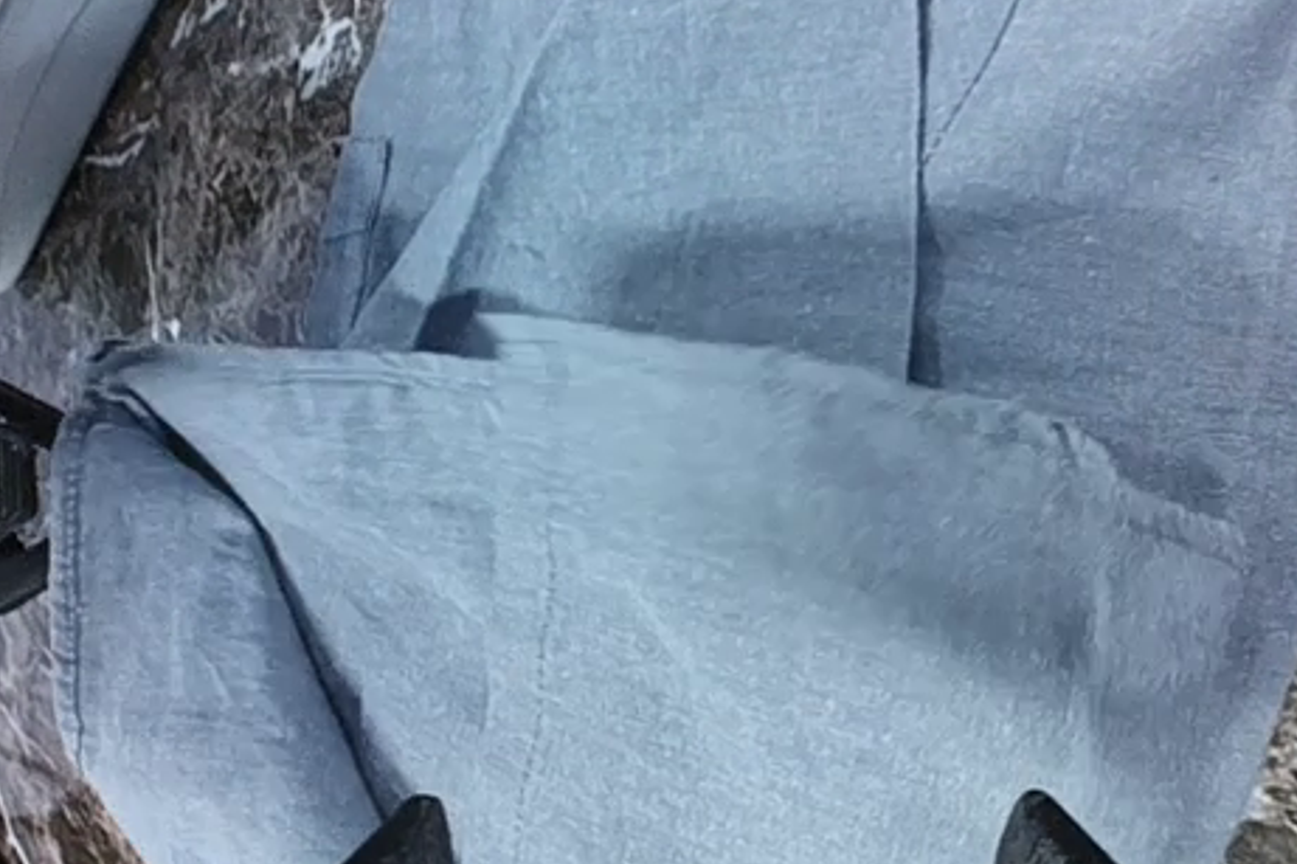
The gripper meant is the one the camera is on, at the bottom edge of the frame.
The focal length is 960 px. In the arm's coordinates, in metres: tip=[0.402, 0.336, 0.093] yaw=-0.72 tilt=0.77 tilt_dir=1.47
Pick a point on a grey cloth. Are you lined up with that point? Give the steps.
Grey cloth: pixel (865, 226)
Going straight down, the gripper lands at: (875, 753)
Offset right in the image ≈ -0.004 m
Offset up in the image ≈ 0.080 m
Image right, in the arm's axes = (cos(yaw), sin(yaw)) = (cos(-0.72), sin(-0.72)) = (0.752, -0.659)
Image up, in the arm's axes = (-sin(yaw), cos(yaw)) = (0.659, 0.752)
Move = offset right × image right + offset up × image up = -0.004 × (0.752, -0.659) + 0.080 × (0.659, 0.752) = (0.050, 0.063) m
New position = tip + move = (0.402, 0.336) + (0.050, 0.063) = (0.452, 0.399) m
Length of the move = √(0.050² + 0.063²) = 0.080 m
Lined up (within 0.02 m)? 0.080 ≥ 0.02, so no
